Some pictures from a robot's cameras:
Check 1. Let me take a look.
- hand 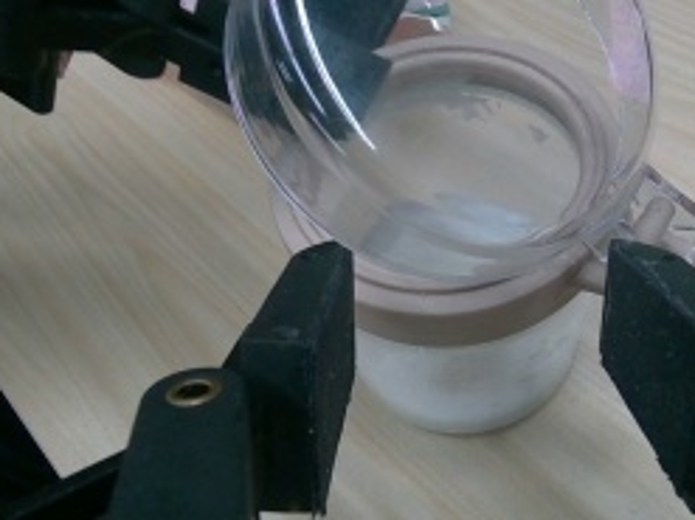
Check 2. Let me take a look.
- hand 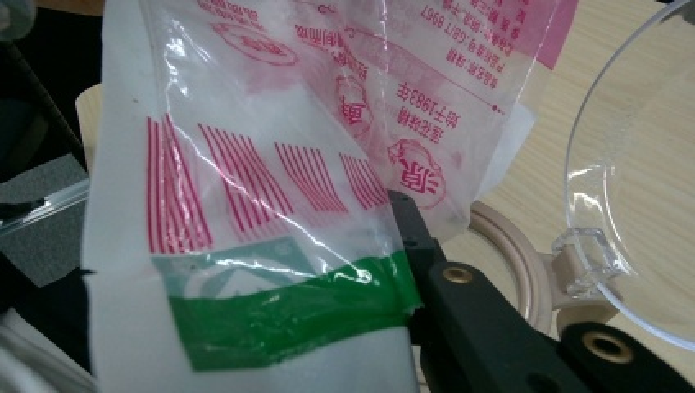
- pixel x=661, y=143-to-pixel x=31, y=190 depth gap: 98.6 cm.
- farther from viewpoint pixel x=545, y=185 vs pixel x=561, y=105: Pixel x=561, y=105.
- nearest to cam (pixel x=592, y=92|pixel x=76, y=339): Pixel x=592, y=92.
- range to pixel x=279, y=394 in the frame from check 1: 7.2 cm.
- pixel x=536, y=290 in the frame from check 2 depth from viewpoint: 9.9 cm.
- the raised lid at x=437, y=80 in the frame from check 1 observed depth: 13.5 cm.
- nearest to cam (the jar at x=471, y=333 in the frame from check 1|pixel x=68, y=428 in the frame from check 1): The jar at x=471, y=333 in the frame from check 1.
